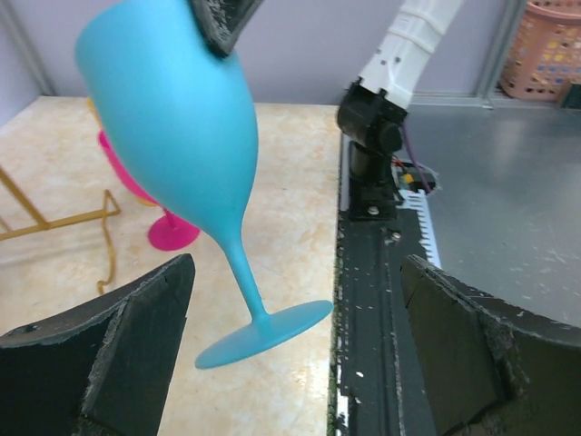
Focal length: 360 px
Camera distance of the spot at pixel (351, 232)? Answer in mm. Approximately 495 mm.
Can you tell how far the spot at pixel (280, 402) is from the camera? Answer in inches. It's roughly 13.5 in from the lens.
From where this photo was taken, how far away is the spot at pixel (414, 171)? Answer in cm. About 58.2 cm.
